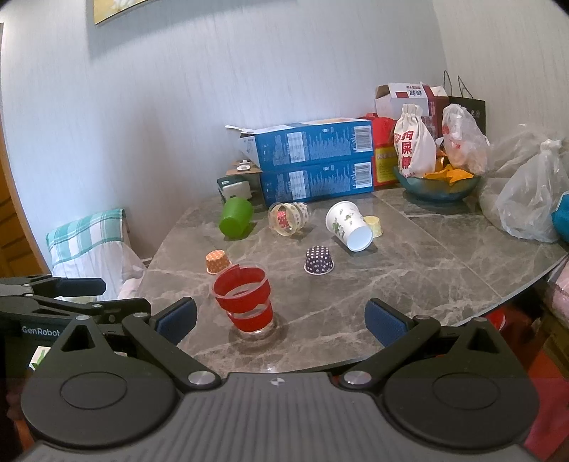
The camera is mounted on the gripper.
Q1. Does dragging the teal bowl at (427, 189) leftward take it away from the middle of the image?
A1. no

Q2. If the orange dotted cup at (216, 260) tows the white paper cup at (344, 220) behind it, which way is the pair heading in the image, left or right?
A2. left

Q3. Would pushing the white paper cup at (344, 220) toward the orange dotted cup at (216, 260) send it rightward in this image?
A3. no

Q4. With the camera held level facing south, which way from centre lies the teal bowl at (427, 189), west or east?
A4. west

